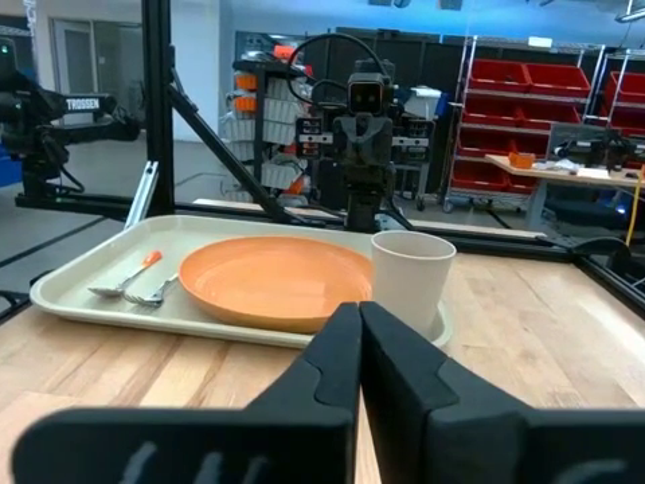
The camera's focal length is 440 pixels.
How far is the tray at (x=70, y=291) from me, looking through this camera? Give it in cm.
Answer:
47.3
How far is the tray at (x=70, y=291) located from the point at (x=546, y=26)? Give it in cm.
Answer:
422.4
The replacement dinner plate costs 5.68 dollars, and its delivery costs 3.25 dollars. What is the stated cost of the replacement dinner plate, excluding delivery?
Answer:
The replacement dinner plate costs 5.68 dollars.
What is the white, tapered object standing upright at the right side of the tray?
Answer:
The object is a cup.
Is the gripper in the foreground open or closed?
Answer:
The gripper is closed.
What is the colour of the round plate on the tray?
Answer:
The plate is orange.
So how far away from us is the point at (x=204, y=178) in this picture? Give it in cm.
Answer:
359.7
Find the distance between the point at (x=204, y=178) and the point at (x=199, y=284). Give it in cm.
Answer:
327.3
